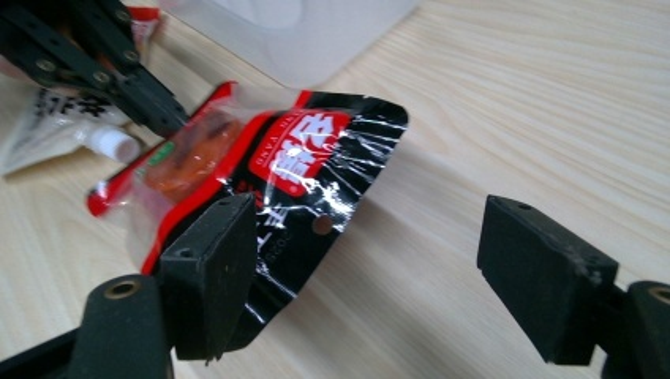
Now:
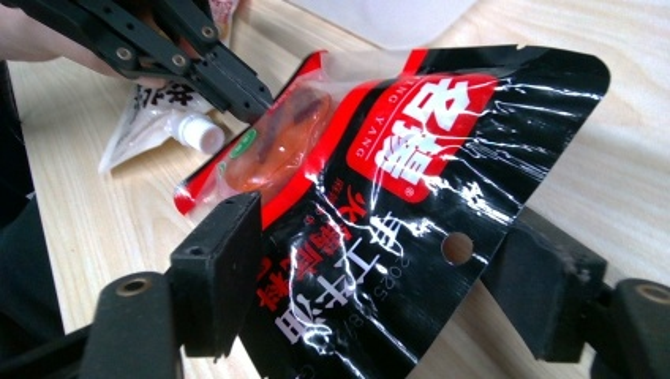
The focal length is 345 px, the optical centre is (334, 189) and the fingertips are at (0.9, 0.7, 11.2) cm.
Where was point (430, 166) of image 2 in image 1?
[308, 172]
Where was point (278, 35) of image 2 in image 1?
[192, 61]
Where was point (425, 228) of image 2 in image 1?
[303, 213]
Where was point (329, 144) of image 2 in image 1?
[236, 155]
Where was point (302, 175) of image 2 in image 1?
[213, 178]
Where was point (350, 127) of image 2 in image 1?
[252, 143]
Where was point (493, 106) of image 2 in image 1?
[347, 133]
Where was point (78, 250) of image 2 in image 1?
out of view
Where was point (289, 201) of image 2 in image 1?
[202, 198]
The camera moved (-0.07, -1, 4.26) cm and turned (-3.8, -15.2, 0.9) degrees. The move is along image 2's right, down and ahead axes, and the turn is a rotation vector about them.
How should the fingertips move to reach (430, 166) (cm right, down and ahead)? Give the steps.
In image 1: (308, 172)
Lens distortion: small
With the camera's turn undone = (308, 172) rotated by (3.8, 15.2, -0.9) degrees = (400, 148)
Parallax in x = 400 − 430 = -30 px
Pixels from centre = 400 − 334 = 66 px
Depth = (focal length × move right − pixels from centre × move ahead) ÷ parallax = (345 × (-0.07) − 66 × 4.26) ÷ (-30) = (-24.15 − 281.16) ÷ (-30) = -305.31 ÷ (-30) = 10.2 cm
Right of the camera = (x − centre x) × depth ÷ focal length = (430 − 334) × 10.2 ÷ 345 = 2.8 cm
Down from the camera = (y − centre y) × depth ÷ focal length = (166 − 189) × 10.2 ÷ 345 = -0.7 cm
Offset = (right, down, depth) − fingertips = (2.8, -0.7, 10.2) − (0.9, 0.7, 11.2) = (1.9, -1.4, -1.0) cm
Between the fingers? maybe
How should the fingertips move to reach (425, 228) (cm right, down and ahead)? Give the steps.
In image 1: (303, 213)
Lens distortion: small
With the camera's turn undone = (303, 213) rotated by (3.8, 15.2, -0.9) degrees = (395, 190)
Parallax in y = 190 − 228 = -38 px
Pixels from centre = 190 − 189 = 1 px
Depth = (focal length × move down − pixels from centre × move ahead) ÷ parallax = (345 × (-1) − 1 × 4.26) ÷ (-38) = (-345 − 4.26) ÷ (-38) = -349.26 ÷ (-38) = 9.2 cm
Right of the camera = (x − centre x) × depth ÷ focal length = (425 − 334) × 9.2 ÷ 345 = 2.4 cm
Down from the camera = (y − centre y) × depth ÷ focal length = (228 − 189) × 9.2 ÷ 345 = 1.0 cm
Offset = (right, down, depth) − fingertips = (2.4, 1.0, 9.2) − (0.9, 0.7, 11.2) = (1.5, 0.3, -2.0) cm
Between the fingers? yes
